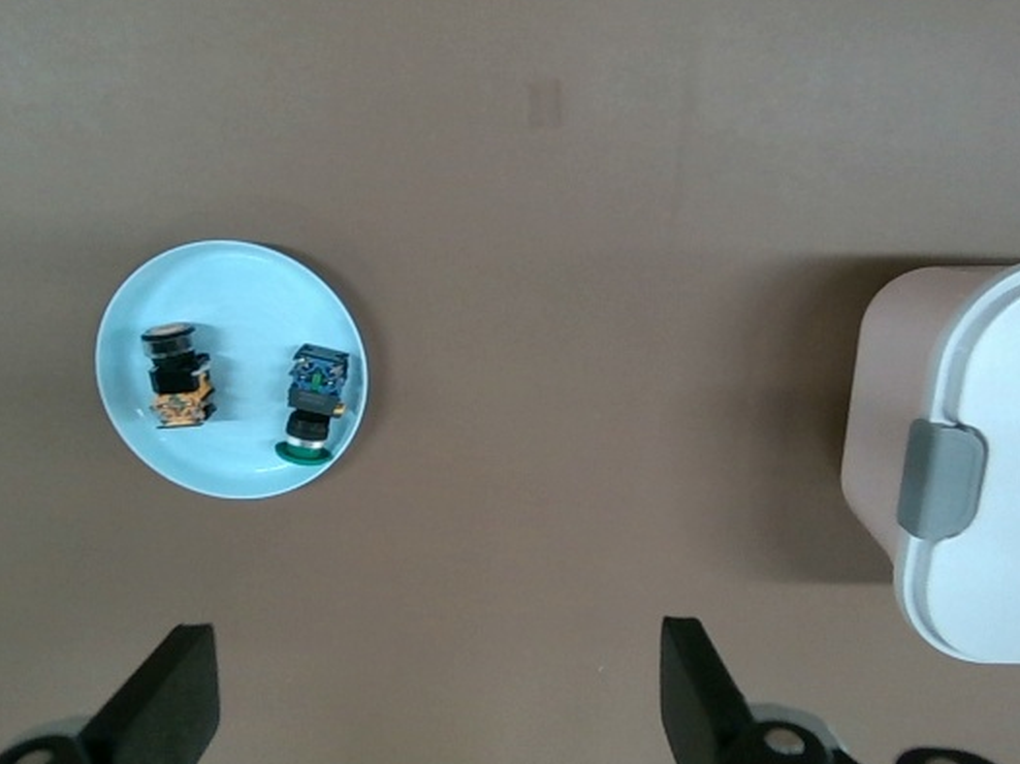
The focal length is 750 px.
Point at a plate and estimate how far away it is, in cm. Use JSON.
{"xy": [255, 303], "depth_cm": 51.7}
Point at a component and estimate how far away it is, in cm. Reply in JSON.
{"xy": [181, 381], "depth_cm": 49.9}
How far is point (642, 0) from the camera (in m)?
0.472
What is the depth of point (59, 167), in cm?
49.2
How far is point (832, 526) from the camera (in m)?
0.567
